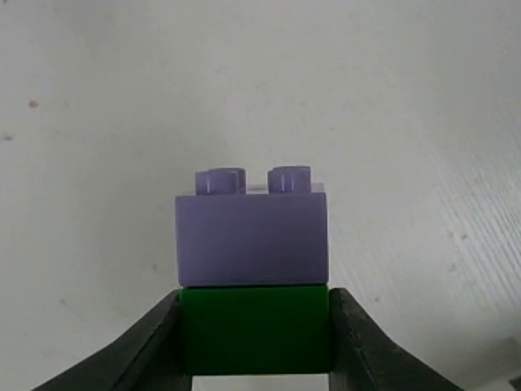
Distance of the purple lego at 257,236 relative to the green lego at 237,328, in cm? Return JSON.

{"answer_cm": 2.0}

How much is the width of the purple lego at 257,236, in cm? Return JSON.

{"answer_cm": 2.1}

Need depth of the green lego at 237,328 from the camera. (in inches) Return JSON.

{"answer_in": 5.1}

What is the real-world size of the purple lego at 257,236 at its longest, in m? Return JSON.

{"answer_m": 0.031}

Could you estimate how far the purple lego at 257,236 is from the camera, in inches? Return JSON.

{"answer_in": 5.0}

